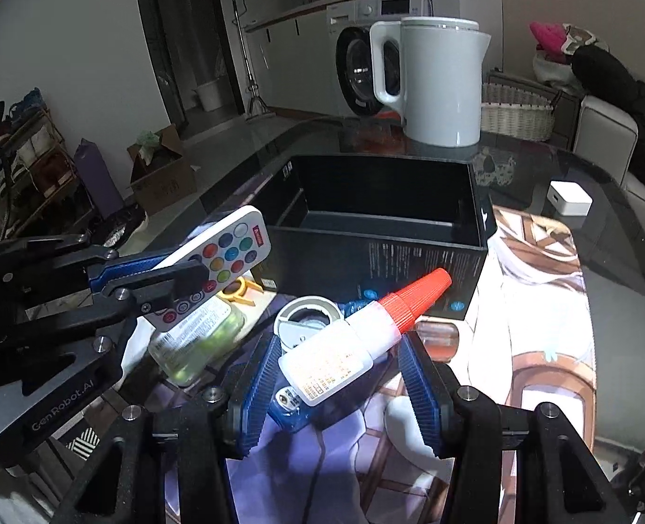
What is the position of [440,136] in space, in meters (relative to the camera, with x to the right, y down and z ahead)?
(0.192, -0.209, 0.415)

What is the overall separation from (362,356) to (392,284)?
90 mm

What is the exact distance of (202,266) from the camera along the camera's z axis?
0.441 feet

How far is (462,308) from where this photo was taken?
0.611 feet

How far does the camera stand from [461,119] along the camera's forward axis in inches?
15.31

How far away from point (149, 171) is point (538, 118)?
5.515 feet

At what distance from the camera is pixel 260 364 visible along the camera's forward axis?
0.295ft

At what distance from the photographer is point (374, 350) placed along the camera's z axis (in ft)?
0.362

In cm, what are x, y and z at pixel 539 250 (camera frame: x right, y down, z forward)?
(21.6, -1.3, 22.8)

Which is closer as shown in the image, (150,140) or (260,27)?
(150,140)

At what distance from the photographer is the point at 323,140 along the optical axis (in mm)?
506

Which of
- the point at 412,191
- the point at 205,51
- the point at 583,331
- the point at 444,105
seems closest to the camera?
the point at 583,331

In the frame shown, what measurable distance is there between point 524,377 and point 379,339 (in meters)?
0.133

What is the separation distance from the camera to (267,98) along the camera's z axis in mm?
2206

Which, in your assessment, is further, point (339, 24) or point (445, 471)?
point (339, 24)

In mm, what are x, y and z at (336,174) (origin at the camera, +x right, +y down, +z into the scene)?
(13, -85, 270)

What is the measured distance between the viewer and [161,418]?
0.217 feet

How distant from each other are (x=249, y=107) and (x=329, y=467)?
264.0 centimetres

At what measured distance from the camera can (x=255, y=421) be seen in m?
0.074

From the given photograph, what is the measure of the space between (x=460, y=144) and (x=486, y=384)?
0.399 metres

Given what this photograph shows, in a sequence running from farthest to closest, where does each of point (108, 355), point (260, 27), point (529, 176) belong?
point (260, 27) > point (529, 176) > point (108, 355)

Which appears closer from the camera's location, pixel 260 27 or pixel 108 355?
pixel 108 355

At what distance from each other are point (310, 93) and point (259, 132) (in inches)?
19.29
